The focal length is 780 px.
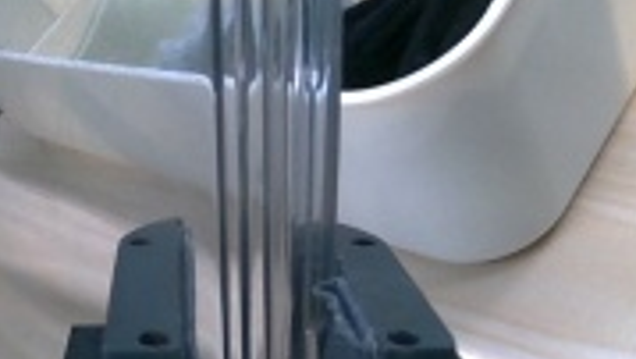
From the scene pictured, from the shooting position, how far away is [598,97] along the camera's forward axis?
0.212 metres

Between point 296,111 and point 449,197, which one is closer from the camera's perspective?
point 296,111

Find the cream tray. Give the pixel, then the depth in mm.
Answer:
(495, 111), 176 mm

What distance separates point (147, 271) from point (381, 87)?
0.277 feet

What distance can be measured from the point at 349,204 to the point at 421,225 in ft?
0.066

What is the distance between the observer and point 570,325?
7.74 inches

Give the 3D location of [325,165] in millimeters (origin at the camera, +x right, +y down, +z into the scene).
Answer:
(0, -2, 94)

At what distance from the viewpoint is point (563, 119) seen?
0.199 metres

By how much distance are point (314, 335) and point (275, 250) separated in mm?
11

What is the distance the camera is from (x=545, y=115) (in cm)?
19.2

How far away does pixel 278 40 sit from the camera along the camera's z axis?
3.41 inches

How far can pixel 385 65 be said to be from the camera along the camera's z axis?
0.178 m

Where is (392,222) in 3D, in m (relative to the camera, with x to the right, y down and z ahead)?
(0.019, 0.012, 0.214)

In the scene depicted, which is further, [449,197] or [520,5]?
[449,197]

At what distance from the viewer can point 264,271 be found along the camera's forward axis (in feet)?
0.298

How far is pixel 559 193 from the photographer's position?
210 mm

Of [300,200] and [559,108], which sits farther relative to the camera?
[559,108]
